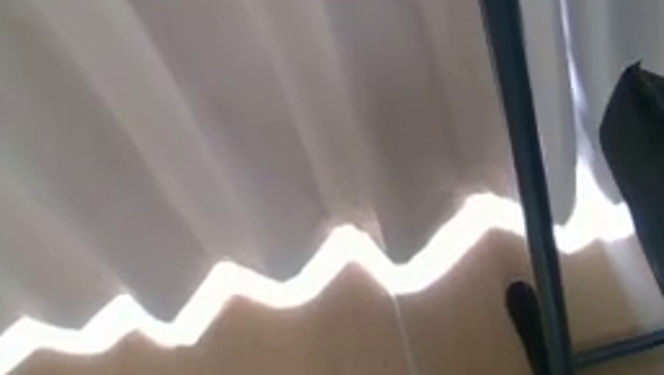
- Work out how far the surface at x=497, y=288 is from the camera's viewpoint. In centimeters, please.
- About 114.6 cm.
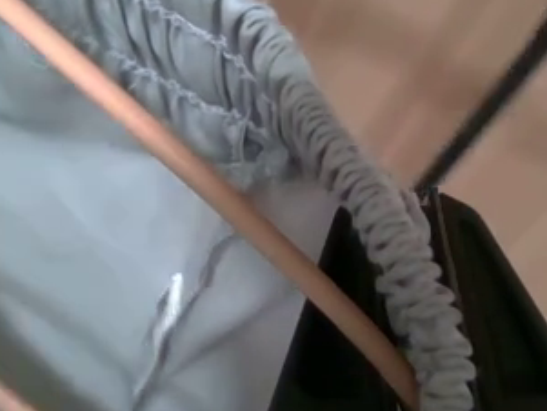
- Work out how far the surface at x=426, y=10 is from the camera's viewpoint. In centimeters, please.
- About 74.5 cm.
